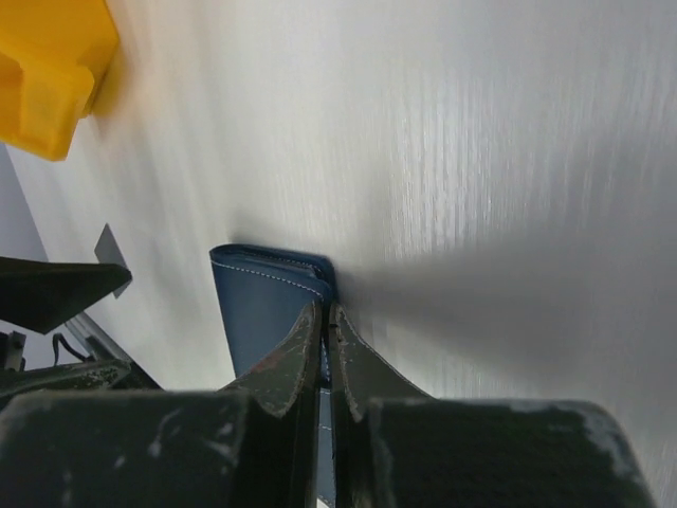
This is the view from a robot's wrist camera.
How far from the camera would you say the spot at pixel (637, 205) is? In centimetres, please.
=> About 7.8 centimetres
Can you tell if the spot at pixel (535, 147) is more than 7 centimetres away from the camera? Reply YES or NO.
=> YES
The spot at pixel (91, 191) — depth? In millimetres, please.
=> About 347 millimetres
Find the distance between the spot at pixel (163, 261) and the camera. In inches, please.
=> About 10.9 inches
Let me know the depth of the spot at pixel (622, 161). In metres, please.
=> About 0.078 metres
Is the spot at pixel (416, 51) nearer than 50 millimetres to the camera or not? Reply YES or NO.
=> NO
